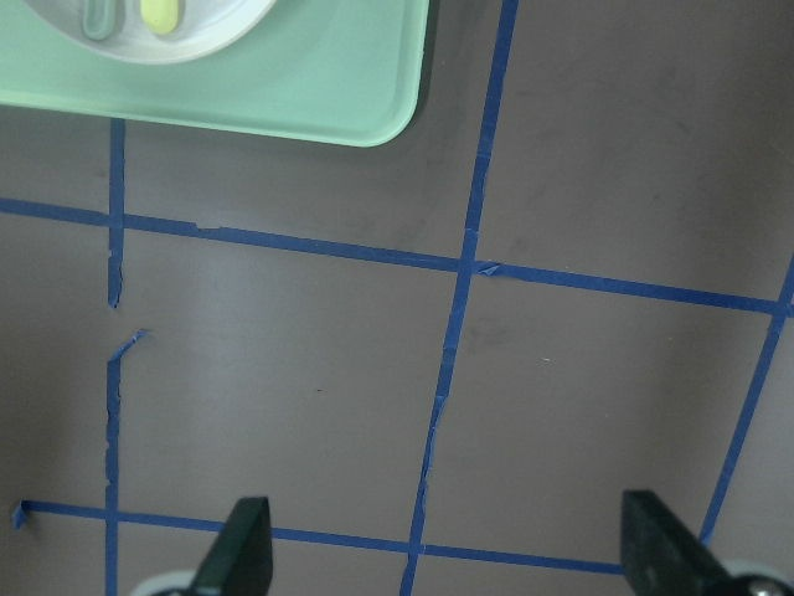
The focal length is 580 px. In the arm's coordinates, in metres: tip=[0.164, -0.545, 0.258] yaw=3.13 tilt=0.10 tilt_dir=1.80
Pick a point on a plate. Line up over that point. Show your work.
Plate: pixel (211, 25)
Going straight down, the gripper lands at: (409, 307)
Error right in the image ≈ -0.120 m
Error up in the image ≈ 0.188 m
Image right, in the arm's axes = (cos(yaw), sin(yaw)) = (cos(3.13), sin(3.13)) = (-1.000, 0.012)
Image up, in the arm's axes = (-sin(yaw), cos(yaw)) = (-0.012, -1.000)
Move = error right · image right + error up · image up = -0.120 · (-1.000, 0.012) + 0.188 · (-0.012, -1.000) = (0.118, -0.189) m
Goal = tip + move = (0.164, -0.545) + (0.118, -0.189) = (0.282, -0.734) m
Length of the move = √(0.118² + (-0.189)²) = 0.223 m
Lined up before the move (within 0.02 m)? 0.223 ≥ 0.02, so no
